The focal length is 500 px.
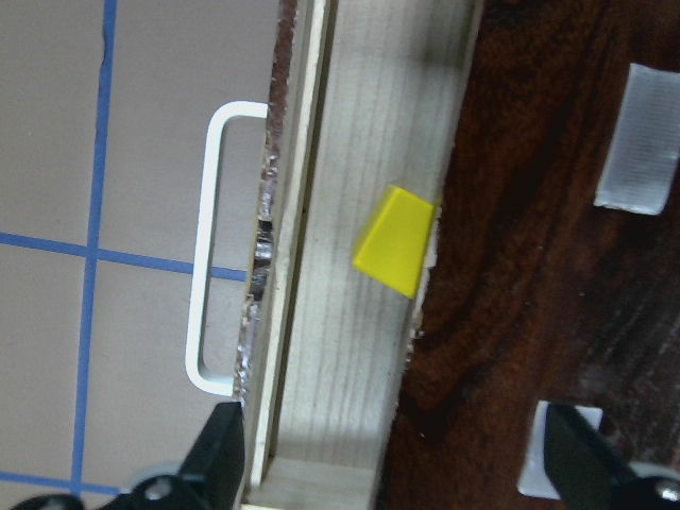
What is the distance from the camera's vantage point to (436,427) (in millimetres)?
248

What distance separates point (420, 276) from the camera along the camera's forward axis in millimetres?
235

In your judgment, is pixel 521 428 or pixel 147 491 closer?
pixel 147 491

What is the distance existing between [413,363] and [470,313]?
0.119 feet

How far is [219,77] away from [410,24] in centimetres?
19.3

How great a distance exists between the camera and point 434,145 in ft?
0.98

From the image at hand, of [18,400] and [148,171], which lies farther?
[18,400]

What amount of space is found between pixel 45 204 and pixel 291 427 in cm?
29.6

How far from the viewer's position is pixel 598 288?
0.776ft

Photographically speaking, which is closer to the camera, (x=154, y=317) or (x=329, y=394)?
(x=329, y=394)

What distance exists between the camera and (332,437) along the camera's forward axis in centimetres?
33.6

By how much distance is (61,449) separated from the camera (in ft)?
1.59

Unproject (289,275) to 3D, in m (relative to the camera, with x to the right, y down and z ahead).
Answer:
(-0.034, 0.012, 0.285)

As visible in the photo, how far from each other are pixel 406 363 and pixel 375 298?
8.3cm

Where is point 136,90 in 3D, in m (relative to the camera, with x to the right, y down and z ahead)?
(-0.178, -0.137, 0.416)

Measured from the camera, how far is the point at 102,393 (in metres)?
0.47

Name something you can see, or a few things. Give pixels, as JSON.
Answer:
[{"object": "white handle", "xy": [206, 244]}]

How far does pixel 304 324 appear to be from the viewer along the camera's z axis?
12.69 inches
